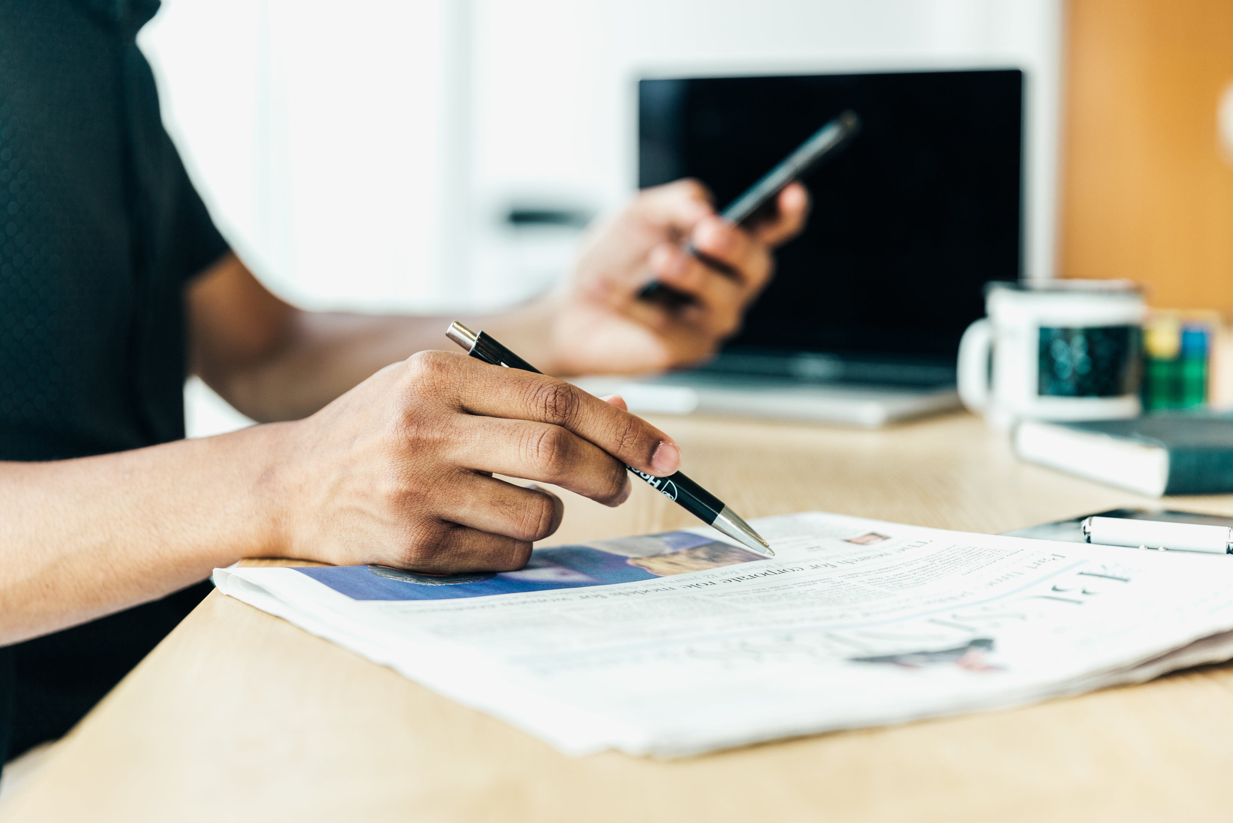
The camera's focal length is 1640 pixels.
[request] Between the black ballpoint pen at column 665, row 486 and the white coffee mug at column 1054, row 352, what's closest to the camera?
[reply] the black ballpoint pen
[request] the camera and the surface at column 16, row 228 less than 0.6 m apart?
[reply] nope
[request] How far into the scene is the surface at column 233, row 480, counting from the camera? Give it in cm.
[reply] 64.9 cm
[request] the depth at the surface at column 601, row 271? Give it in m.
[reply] 1.019 m
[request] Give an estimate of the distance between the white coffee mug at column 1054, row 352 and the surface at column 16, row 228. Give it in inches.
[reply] 21.2 in
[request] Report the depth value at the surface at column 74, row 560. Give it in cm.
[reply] 65.2 cm
